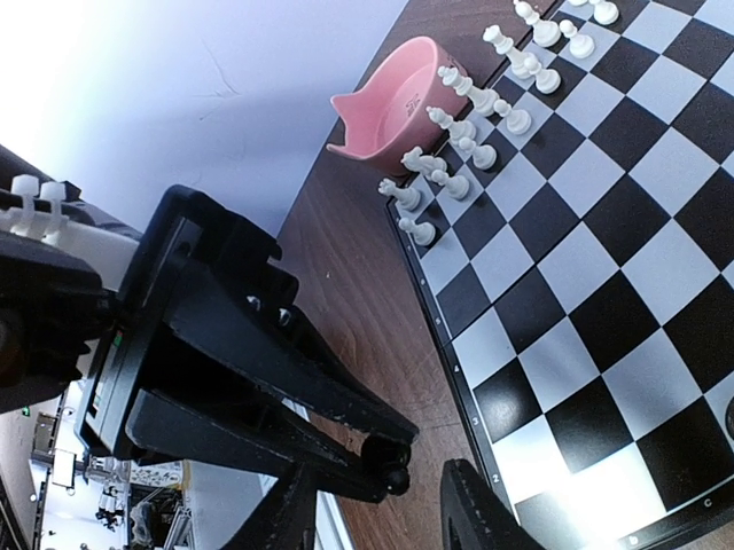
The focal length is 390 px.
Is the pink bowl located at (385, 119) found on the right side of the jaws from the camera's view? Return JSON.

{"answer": true}

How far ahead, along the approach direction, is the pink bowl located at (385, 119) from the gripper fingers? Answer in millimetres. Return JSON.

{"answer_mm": 339}

